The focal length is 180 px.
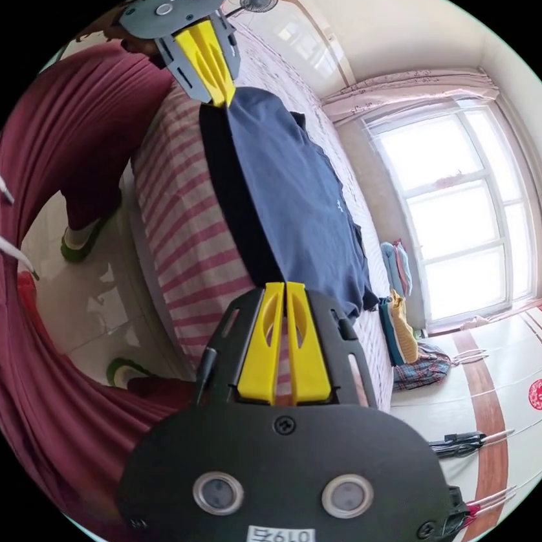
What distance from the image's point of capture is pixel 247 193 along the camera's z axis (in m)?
0.19

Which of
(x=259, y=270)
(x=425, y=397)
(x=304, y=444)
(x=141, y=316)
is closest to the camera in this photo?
(x=304, y=444)

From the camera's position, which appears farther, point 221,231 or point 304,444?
point 221,231

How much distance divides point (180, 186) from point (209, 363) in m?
0.23

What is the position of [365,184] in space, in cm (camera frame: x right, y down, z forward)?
(98.4, -94.6, 166.6)

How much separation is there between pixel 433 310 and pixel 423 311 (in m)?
0.24

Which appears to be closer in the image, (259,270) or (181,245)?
(259,270)

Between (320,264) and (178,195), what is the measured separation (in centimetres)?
21.8

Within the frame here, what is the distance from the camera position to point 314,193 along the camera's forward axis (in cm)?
34.9

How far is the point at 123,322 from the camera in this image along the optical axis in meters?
0.44

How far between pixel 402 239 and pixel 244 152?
201.5 centimetres

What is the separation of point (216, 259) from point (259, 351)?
0.15m

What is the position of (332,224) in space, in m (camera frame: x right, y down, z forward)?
(0.142, -0.111, 0.403)

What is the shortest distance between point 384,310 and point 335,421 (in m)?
0.80

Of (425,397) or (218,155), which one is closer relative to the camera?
(218,155)

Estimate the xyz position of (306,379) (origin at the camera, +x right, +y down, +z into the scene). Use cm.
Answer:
(1.3, 4.0, 5.9)

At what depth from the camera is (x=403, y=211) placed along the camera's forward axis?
1.55 metres

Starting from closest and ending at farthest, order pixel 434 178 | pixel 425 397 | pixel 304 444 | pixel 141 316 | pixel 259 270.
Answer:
pixel 304 444 → pixel 259 270 → pixel 141 316 → pixel 425 397 → pixel 434 178

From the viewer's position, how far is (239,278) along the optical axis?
0.20 meters

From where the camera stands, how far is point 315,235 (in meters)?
0.29

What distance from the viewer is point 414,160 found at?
4.759 ft

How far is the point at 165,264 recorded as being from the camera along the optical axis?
0.27m

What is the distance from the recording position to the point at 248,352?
0.07 m
